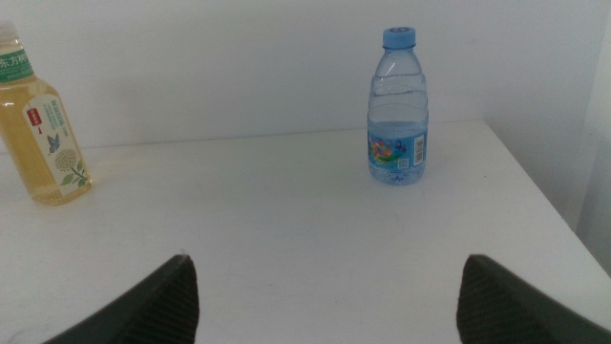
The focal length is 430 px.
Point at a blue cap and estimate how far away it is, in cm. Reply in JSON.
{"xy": [399, 36], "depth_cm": 42.8}
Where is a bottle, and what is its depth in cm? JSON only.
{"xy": [397, 114], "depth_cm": 45.3}
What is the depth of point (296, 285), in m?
0.361
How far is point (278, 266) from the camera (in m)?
0.385
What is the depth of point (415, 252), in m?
0.384
